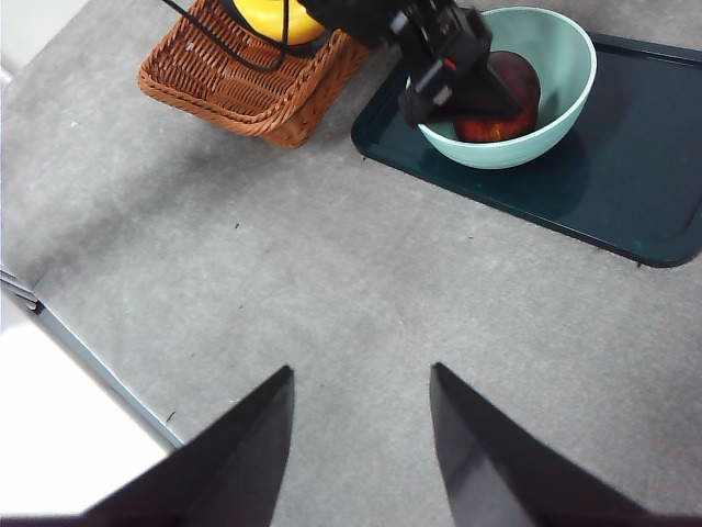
- Considering only the vertical axis of the image, is the dark tray located at <618, 187> down or up from the teal bowl located at <556, 46>?
- down
- Left or right in the image: which way should the teal bowl located at <556, 46> be moved to line up with the gripper?
- left
- Quick question: if the gripper goes left, does it move toward the dark tray located at <618, 187>? (Y/N)
- N
